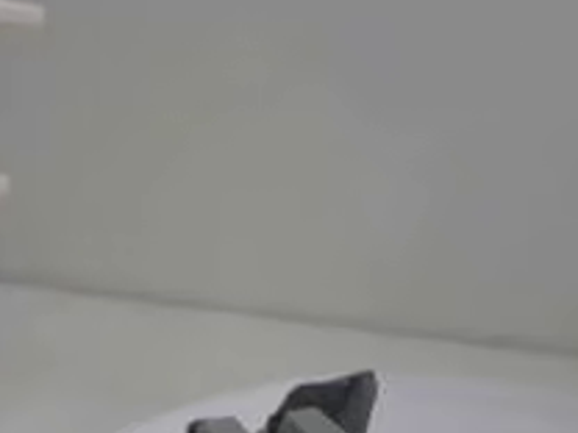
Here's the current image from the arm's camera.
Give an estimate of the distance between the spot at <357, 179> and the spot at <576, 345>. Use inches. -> 7.4
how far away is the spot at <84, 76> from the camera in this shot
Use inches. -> 24.9
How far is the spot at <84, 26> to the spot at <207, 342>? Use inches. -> 8.6
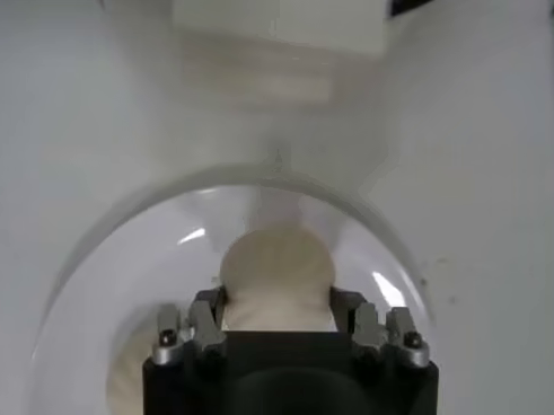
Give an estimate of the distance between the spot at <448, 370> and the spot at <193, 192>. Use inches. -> 10.4
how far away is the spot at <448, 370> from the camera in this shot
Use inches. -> 12.8
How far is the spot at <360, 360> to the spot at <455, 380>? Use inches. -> 9.2
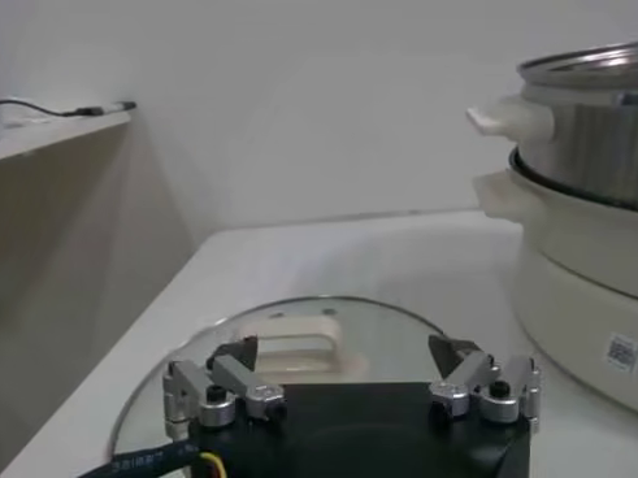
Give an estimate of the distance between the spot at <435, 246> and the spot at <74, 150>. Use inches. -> 23.0
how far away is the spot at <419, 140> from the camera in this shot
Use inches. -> 24.4
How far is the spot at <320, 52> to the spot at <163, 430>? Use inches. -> 19.6
